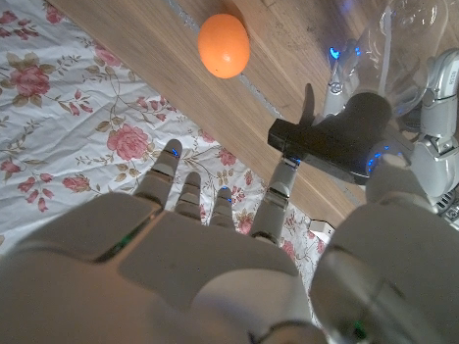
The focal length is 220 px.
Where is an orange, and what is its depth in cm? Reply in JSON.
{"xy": [224, 45], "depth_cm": 28.4}
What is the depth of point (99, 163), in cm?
47.0
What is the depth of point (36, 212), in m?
0.404
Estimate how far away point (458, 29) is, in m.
0.229
